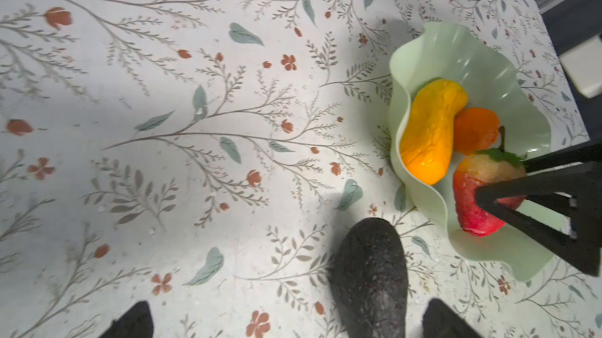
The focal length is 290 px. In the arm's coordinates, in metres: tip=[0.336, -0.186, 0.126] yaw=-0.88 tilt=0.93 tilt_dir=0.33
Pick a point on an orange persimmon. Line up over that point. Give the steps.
Orange persimmon: pixel (477, 122)
Where the gripper would land: (209, 297)
Error right in the image: about 0.250 m
Error up in the image: about 0.147 m
Image right, in the arm's axes = (cos(yaw), sin(yaw)) = (cos(-0.88), sin(-0.88)) = (0.637, -0.771)
Image up, in the arm's axes = (-sin(yaw), cos(yaw)) = (0.771, 0.637)
Move = error right * image right + error up * image up = 0.250 * (0.637, -0.771) + 0.147 * (0.771, 0.637) = (0.273, -0.099) m
Goal = tip + move = (0.336, -0.186) + (0.273, -0.099) = (0.609, -0.285) m
Length of the move = sqrt(0.273^2 + (-0.099)^2) = 0.290 m
Already lined up (within 0.02 m)? 0.290 >= 0.02, so no
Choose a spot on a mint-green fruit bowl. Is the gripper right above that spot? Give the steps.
Mint-green fruit bowl: pixel (445, 53)
Where the gripper would land: (209, 297)
Error right in the image: about 0.210 m
Error up in the image: about 0.209 m
Image right, in the arm's axes = (cos(yaw), sin(yaw)) = (cos(-0.88), sin(-0.88)) = (0.637, -0.771)
Image up, in the arm's axes = (-sin(yaw), cos(yaw)) = (0.771, 0.637)
Move = error right * image right + error up * image up = 0.210 * (0.637, -0.771) + 0.209 * (0.771, 0.637) = (0.295, -0.029) m
Goal = tip + move = (0.336, -0.186) + (0.295, -0.029) = (0.631, -0.215) m
Length of the move = sqrt(0.295^2 + (-0.029)^2) = 0.296 m
Lined up (within 0.02 m)? 0.296 >= 0.02, so no
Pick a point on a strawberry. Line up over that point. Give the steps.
Strawberry: pixel (492, 165)
Where the gripper would land: (209, 297)
Error right in the image: about 0.209 m
Error up in the image: about 0.089 m
Image right, in the arm's axes = (cos(yaw), sin(yaw)) = (cos(-0.88), sin(-0.88)) = (0.637, -0.771)
Image up, in the arm's axes = (-sin(yaw), cos(yaw)) = (0.771, 0.637)
Move = error right * image right + error up * image up = 0.209 * (0.637, -0.771) + 0.089 * (0.771, 0.637) = (0.202, -0.104) m
Goal = tip + move = (0.336, -0.186) + (0.202, -0.104) = (0.538, -0.290) m
Length of the move = sqrt(0.202^2 + (-0.104)^2) = 0.227 m
Already lined up (within 0.02 m)? 0.227 >= 0.02, so no
